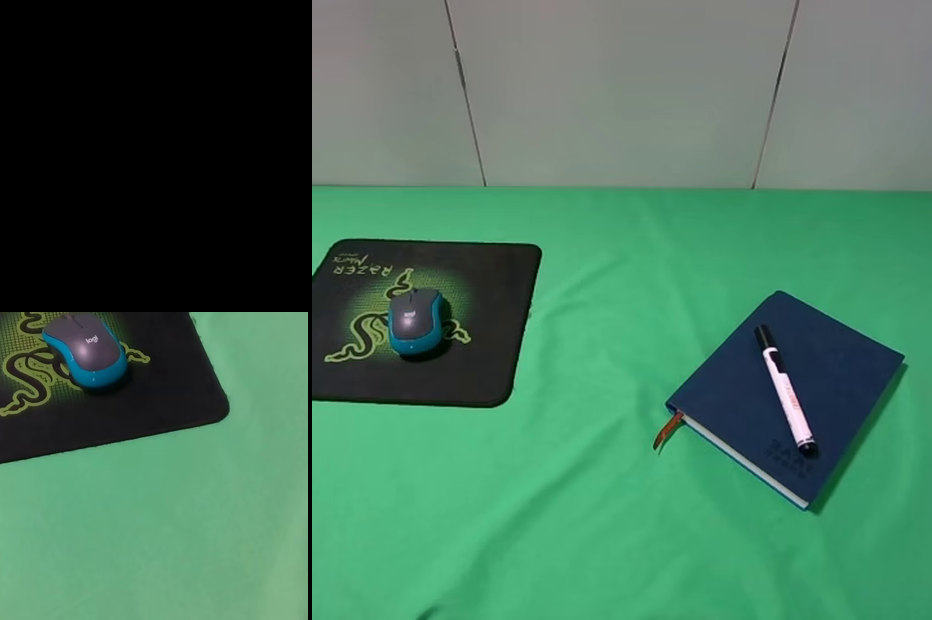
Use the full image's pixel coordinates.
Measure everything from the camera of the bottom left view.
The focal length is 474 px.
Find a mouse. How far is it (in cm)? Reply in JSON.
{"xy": [85, 349], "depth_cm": 41.7}
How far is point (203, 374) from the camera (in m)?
0.448
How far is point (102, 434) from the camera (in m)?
0.412
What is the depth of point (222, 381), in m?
0.445
